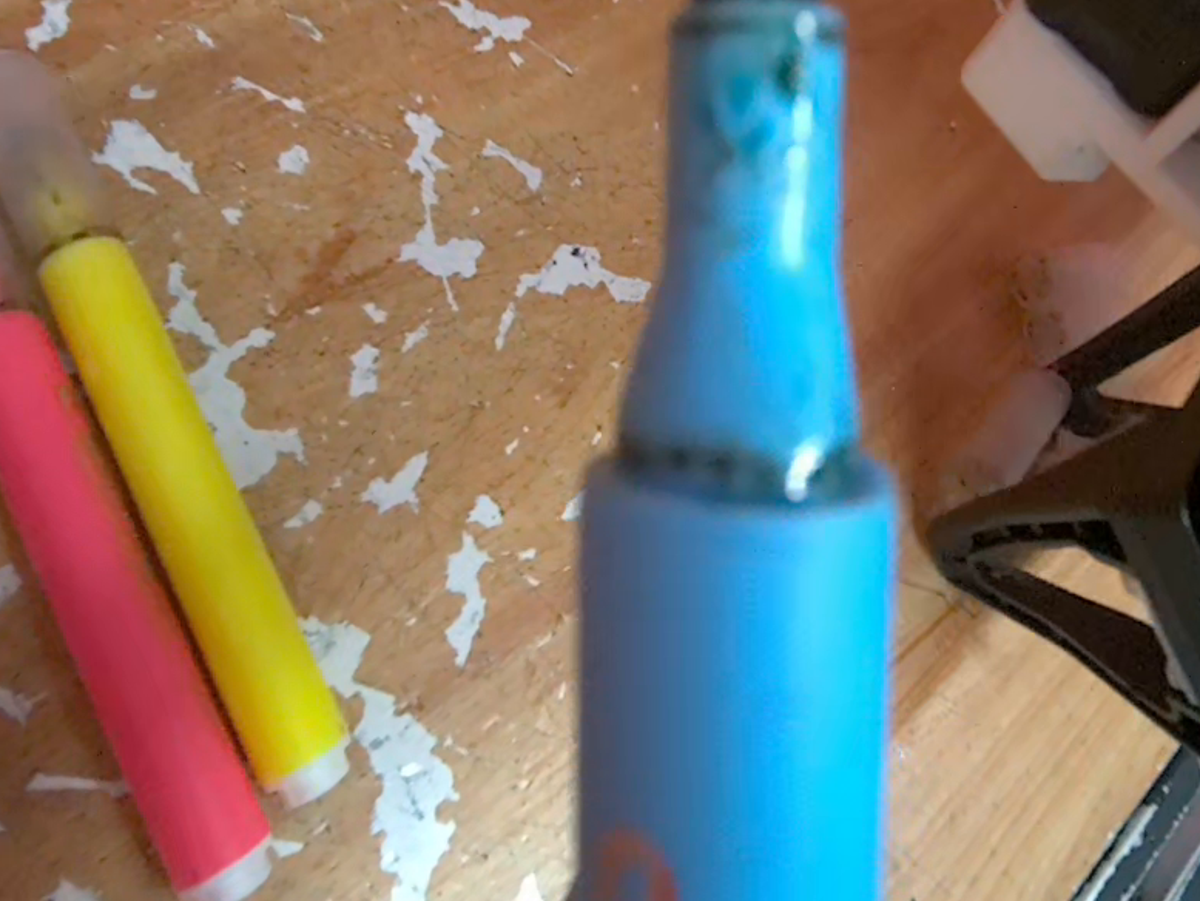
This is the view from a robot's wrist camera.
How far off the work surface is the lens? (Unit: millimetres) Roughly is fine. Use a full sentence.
The camera is 211 mm above the work surface.

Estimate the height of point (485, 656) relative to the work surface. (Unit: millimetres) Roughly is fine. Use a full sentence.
Relative to the work surface, the height of point (485, 656) is 0 mm.

